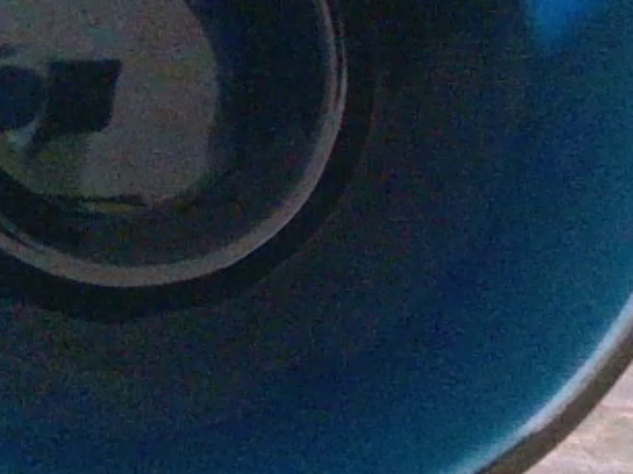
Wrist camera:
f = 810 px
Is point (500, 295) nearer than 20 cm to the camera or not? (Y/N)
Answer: Y.
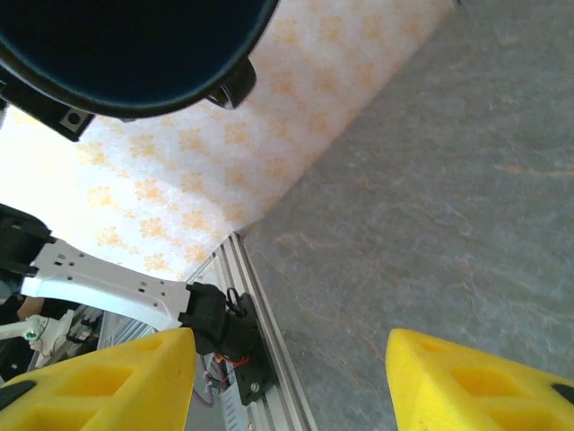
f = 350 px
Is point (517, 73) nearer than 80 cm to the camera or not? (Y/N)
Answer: Y.
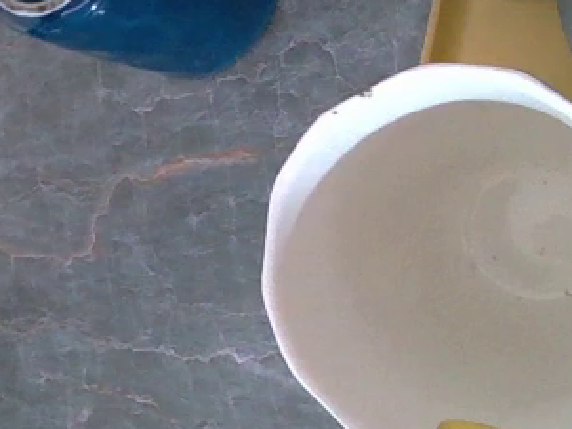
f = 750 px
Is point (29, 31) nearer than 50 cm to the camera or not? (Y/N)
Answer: Y.
